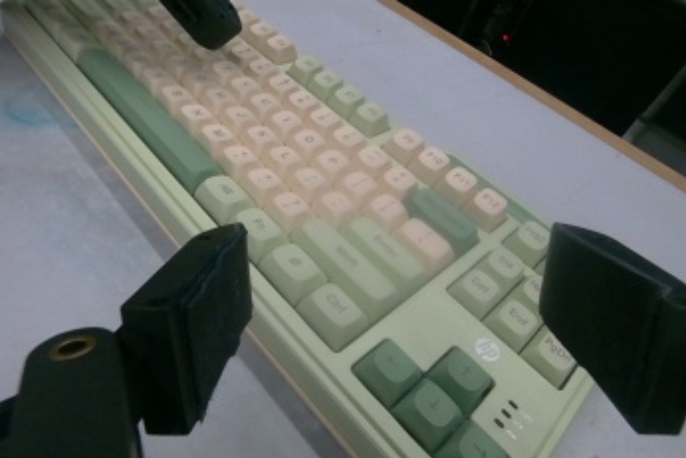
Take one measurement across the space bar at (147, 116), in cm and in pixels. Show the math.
True span ≈ 1.8 cm
Edge pixels: (134, 128), (161, 105)
Apparent span = √((161 − 134)² + (128 − 105)²) = 35 px
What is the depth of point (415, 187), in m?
0.21
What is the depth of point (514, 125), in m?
0.38
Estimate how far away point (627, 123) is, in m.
1.49
